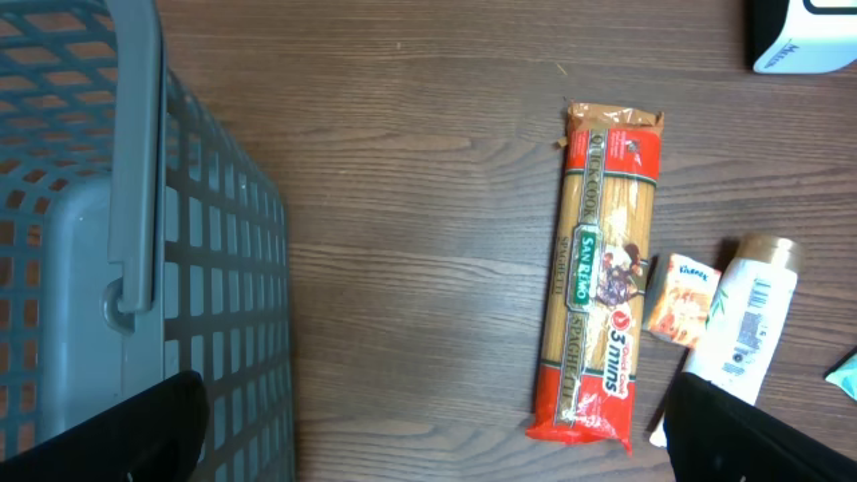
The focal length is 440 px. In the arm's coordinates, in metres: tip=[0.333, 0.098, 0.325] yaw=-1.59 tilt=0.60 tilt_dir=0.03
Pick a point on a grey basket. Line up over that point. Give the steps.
Grey basket: at (143, 261)
Where the gripper would land: (440, 324)
Error right in the image ~ -0.106 m
Error up in the image ~ 0.033 m
Image right, in the arm's axes = (cos(yaw), sin(yaw)) = (cos(-1.59), sin(-1.59)) = (-0.019, -1.000)
Image up, in the arm's axes = (-sin(yaw), cos(yaw)) = (1.000, -0.019)
Move = error right * image right + error up * image up = -0.106 * (-0.019, -1.000) + 0.033 * (1.000, -0.019) = (0.035, 0.105) m
New position = tip + move = (0.333, 0.098) + (0.035, 0.105) = (0.368, 0.203) m
Length of the move = sqrt(0.035**2 + 0.105**2) = 0.111 m
Lined up before moving (within 0.02 m)? 0.111 >= 0.02, so no
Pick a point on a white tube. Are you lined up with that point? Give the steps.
White tube: at (730, 356)
Where the gripper would land: (440, 324)
Error right in the image ~ 0.254 m
Error up in the image ~ -0.023 m
Image right, in the arm's axes = (cos(yaw), sin(yaw)) = (cos(-1.59), sin(-1.59)) = (-0.019, -1.000)
Image up, in the arm's axes = (-sin(yaw), cos(yaw)) = (1.000, -0.019)
Move = error right * image right + error up * image up = 0.254 * (-0.019, -1.000) + (-0.023) * (1.000, -0.019) = (-0.028, -0.254) m
New position = tip + move = (0.333, 0.098) + (-0.028, -0.254) = (0.305, -0.156) m
Length of the move = sqrt((-0.028)**2 + (-0.254)**2) = 0.256 m
Lined up (within 0.02 m)? 0.256 >= 0.02, so no
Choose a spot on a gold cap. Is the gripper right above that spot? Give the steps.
Gold cap: at (766, 248)
Where the gripper would land: (440, 324)
Error right in the image ~ 0.284 m
Error up in the image ~ 0.071 m
Image right, in the arm's axes = (cos(yaw), sin(yaw)) = (cos(-1.59), sin(-1.59)) = (-0.019, -1.000)
Image up, in the arm's axes = (-sin(yaw), cos(yaw)) = (1.000, -0.019)
Move = error right * image right + error up * image up = 0.284 * (-0.019, -1.000) + 0.071 * (1.000, -0.019) = (0.066, -0.285) m
New position = tip + move = (0.333, 0.098) + (0.066, -0.285) = (0.399, -0.187) m
Length of the move = sqrt(0.066**2 + (-0.285)**2) = 0.293 m
Lined up (within 0.02 m)? 0.293 >= 0.02, so no
